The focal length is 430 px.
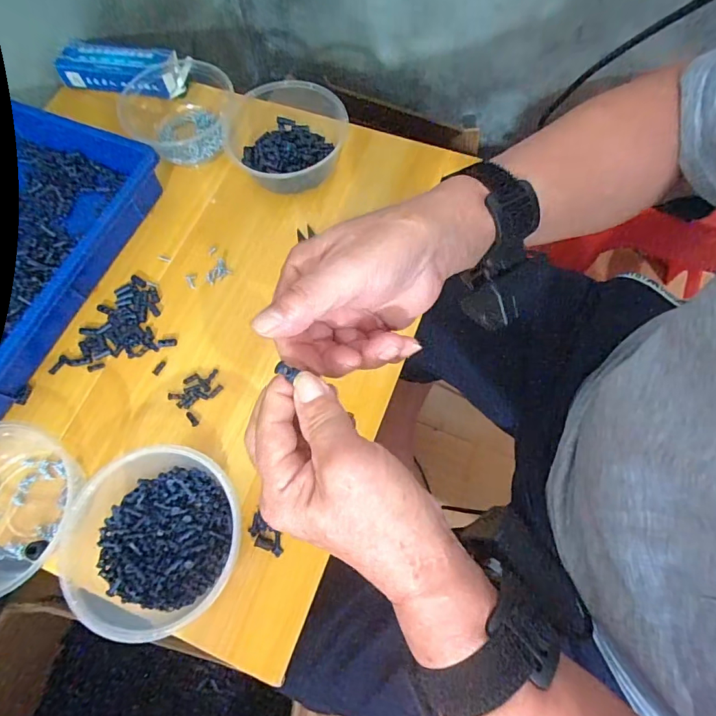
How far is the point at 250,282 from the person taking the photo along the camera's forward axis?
48.3 centimetres

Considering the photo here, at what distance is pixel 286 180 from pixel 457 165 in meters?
0.22

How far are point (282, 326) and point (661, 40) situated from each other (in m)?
0.83

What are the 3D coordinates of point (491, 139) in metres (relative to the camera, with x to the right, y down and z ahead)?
(0.282, -0.462, 0.913)

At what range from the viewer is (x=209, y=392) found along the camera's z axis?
44.1cm

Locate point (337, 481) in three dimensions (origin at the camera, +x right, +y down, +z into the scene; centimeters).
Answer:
(-0.9, 5.7, 19.9)

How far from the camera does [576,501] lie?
0.30 m

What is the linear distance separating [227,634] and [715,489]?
1.207 feet

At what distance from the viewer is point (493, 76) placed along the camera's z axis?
76.1 centimetres

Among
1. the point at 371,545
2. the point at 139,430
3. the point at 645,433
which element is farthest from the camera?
the point at 139,430

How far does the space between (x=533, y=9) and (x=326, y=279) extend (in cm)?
76.5

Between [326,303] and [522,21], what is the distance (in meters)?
0.78

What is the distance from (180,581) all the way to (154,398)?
6.92 inches

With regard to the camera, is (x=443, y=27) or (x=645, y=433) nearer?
(x=645, y=433)

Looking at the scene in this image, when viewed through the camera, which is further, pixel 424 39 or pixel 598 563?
pixel 424 39

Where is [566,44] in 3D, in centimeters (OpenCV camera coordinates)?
(34.2, -51.4, 70.9)

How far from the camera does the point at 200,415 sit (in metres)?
0.43

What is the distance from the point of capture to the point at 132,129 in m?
0.54

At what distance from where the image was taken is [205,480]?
0.40 meters

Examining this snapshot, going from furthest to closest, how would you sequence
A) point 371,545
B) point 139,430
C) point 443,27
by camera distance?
point 443,27 → point 139,430 → point 371,545

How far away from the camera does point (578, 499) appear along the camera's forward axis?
0.30 m

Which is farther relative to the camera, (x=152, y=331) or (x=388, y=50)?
(x=388, y=50)

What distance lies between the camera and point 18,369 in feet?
1.45
